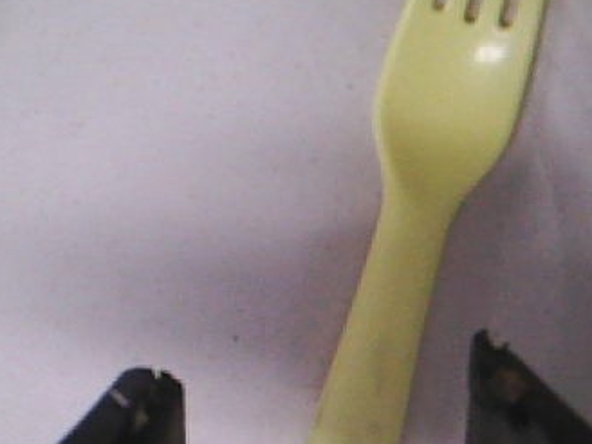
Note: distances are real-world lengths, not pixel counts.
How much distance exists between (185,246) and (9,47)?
5.1 cm

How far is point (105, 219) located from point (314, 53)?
2.03 inches

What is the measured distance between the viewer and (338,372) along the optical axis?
167mm

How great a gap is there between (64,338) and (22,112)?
4.4 cm

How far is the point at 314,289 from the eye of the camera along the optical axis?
0.562 feet

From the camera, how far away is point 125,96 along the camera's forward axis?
17.0 cm

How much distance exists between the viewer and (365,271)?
16.7 centimetres

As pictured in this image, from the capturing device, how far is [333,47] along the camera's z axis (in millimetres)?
166

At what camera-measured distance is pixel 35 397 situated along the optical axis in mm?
177

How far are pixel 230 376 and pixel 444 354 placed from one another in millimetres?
41

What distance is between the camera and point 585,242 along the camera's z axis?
162mm

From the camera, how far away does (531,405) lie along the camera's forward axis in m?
0.097

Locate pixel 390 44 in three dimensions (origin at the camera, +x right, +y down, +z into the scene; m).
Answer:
(0.017, -0.032, 0.160)

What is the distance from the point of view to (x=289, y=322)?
0.565 feet

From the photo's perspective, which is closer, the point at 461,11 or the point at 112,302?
the point at 461,11

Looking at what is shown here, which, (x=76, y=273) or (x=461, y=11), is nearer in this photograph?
(x=461, y=11)

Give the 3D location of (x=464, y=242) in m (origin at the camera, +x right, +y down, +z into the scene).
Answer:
(0.032, 0.004, 0.166)

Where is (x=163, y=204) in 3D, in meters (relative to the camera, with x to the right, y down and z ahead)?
(-0.026, -0.003, 0.171)

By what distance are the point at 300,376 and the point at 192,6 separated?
0.242 feet

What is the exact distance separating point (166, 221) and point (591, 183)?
79 mm
